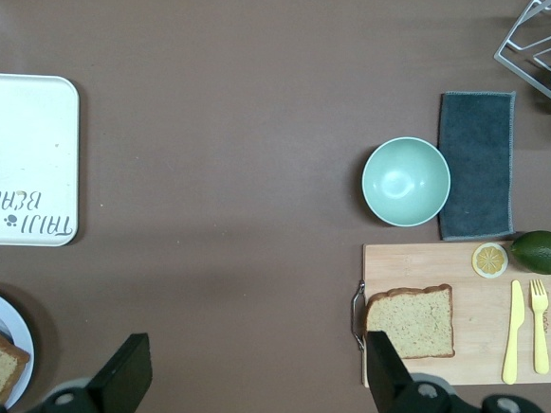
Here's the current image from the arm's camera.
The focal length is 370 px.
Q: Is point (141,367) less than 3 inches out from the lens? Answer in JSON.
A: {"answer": false}
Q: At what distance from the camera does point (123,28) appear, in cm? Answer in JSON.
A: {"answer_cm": 57.6}
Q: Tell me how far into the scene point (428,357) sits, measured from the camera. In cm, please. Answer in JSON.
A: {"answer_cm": 59.0}
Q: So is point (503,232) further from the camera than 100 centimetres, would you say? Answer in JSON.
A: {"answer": false}
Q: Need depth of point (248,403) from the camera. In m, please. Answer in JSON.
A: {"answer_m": 0.603}
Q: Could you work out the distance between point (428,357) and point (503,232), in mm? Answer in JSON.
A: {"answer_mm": 240}
